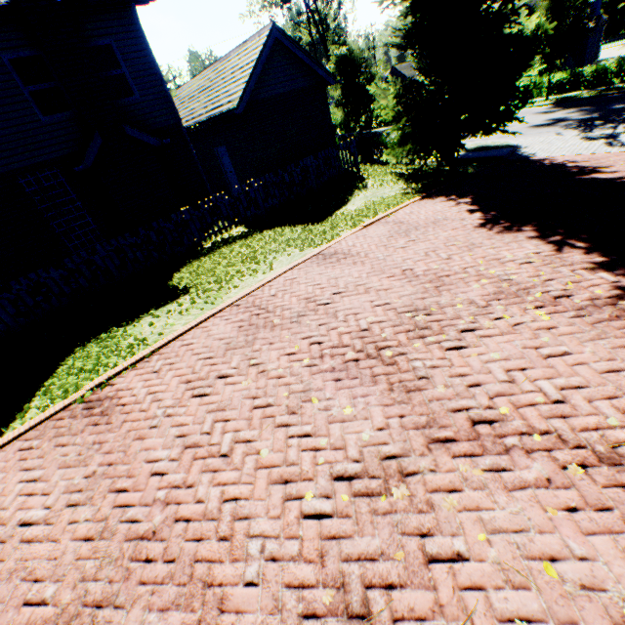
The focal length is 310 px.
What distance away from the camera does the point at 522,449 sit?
289 cm

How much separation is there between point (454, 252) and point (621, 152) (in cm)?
1063

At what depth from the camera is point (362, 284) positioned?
6.18 meters

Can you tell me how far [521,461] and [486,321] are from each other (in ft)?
6.95

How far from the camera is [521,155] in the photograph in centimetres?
1401

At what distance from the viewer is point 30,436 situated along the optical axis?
4.80 m

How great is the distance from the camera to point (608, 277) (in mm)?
4637

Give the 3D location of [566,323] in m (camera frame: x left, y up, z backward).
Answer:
(-3.31, -0.15, -4.06)

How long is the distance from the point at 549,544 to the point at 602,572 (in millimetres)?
290

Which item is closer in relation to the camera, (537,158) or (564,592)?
(564,592)

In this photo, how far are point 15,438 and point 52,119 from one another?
9.76 m

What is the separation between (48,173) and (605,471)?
555 inches

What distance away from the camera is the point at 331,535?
8.85ft

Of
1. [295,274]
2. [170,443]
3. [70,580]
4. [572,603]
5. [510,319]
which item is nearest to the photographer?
[572,603]

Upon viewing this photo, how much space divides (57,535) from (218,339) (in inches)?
127

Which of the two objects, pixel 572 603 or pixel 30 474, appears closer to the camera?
pixel 572 603

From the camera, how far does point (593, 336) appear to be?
3793 mm

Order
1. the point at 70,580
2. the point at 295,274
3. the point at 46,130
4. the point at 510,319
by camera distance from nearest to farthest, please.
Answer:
the point at 70,580
the point at 510,319
the point at 295,274
the point at 46,130

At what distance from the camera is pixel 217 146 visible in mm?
15453

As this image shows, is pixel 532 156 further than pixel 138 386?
Yes

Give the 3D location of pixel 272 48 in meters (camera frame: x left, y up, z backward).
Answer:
(1.66, 11.06, -13.09)

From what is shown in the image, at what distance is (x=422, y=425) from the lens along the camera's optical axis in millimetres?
3336

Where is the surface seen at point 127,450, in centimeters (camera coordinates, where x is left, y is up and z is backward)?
(241, -180, -407)
